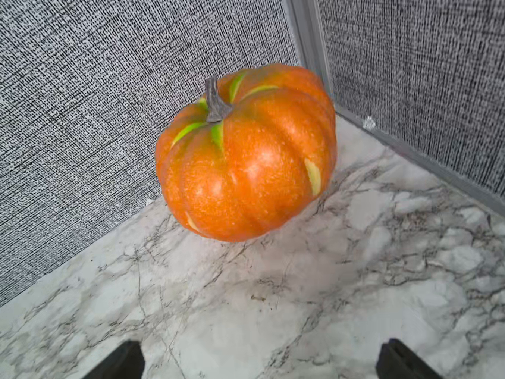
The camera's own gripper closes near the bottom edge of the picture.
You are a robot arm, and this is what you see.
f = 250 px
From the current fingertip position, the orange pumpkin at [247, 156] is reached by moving 14 mm left, 33 mm up and 153 mm forward.
